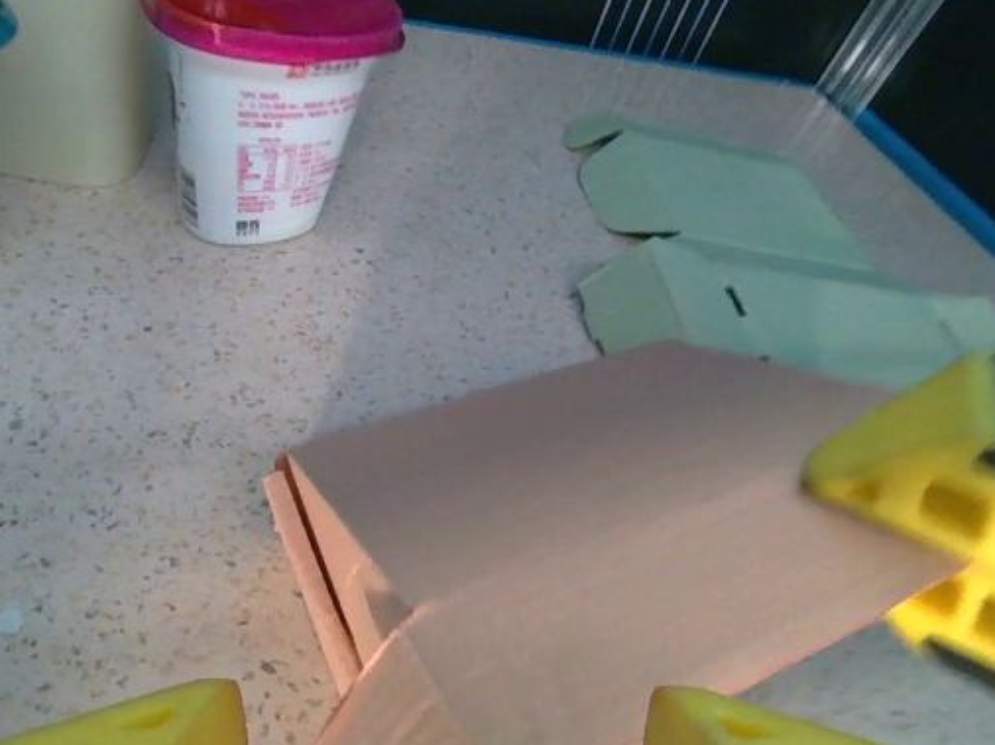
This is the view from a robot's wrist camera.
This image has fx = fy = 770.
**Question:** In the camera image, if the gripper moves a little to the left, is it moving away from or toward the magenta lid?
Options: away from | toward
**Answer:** toward

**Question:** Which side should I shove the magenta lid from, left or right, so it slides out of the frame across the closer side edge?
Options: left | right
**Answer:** right

